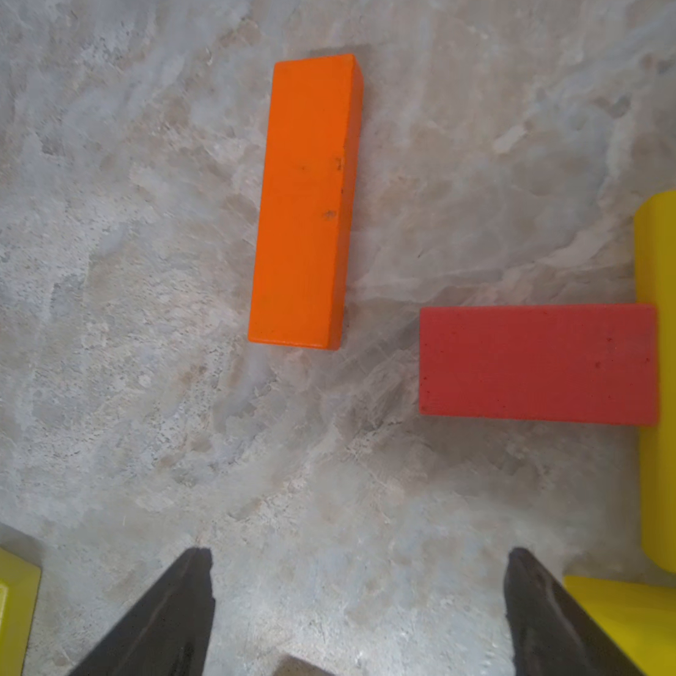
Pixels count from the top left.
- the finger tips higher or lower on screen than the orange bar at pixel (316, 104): Lower
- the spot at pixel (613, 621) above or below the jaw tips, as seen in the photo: Below
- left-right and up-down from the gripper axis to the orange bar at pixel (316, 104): Left by 1.4 cm / up by 9.0 cm
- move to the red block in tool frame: Right by 5.8 cm / up by 3.0 cm / forward by 3.7 cm
